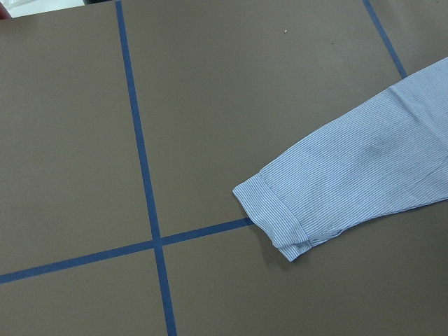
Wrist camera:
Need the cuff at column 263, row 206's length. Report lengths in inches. ~4.4 in
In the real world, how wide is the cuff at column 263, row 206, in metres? ~0.041 m
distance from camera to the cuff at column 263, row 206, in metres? ~0.410 m
